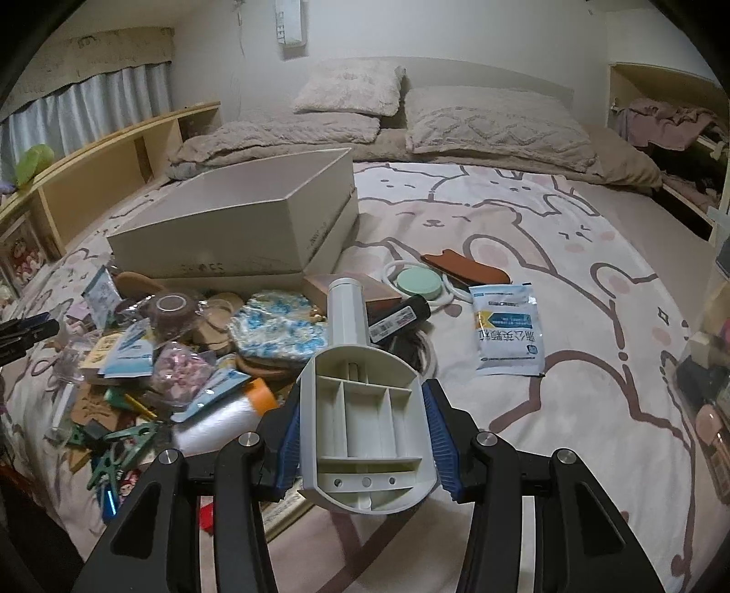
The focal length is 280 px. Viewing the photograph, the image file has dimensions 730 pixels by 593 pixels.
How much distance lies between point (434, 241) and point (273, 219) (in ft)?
0.795

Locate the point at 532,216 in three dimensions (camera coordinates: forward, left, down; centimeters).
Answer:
(44.3, -31.0, -18.3)

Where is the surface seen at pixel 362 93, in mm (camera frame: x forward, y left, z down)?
(776, 17, -781)

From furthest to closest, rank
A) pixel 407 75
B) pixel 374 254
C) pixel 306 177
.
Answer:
pixel 407 75
pixel 306 177
pixel 374 254

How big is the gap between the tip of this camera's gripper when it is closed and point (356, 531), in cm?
9.3

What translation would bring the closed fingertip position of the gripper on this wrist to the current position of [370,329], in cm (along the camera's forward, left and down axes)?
(8.8, -0.1, -2.5)

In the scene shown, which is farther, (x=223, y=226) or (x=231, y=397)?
(x=223, y=226)

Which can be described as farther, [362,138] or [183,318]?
[362,138]

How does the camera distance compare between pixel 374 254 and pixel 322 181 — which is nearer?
pixel 322 181

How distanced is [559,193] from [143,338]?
83.3 centimetres

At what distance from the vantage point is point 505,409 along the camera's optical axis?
18.6cm

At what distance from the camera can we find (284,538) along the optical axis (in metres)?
0.127

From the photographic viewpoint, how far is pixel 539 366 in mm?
211

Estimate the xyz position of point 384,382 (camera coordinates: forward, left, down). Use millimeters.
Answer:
(115, -7, 28)

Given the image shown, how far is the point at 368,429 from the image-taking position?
96 mm

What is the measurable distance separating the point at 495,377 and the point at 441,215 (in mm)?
327

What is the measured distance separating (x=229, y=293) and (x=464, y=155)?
2.564 feet

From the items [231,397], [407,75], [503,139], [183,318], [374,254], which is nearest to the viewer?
[231,397]

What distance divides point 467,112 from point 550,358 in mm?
846

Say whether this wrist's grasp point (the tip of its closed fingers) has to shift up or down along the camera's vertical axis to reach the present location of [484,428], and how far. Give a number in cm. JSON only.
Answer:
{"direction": "down", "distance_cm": 4.6}

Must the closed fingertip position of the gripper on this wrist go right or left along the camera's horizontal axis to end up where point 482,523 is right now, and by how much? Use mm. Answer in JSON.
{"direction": "right", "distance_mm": 24}

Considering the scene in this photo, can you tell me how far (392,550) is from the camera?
0.395ft

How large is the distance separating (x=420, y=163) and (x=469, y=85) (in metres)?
0.624

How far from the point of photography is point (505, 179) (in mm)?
607

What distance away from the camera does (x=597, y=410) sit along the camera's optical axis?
0.168 meters

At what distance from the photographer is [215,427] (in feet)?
0.494

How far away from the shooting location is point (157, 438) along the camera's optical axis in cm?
15.2
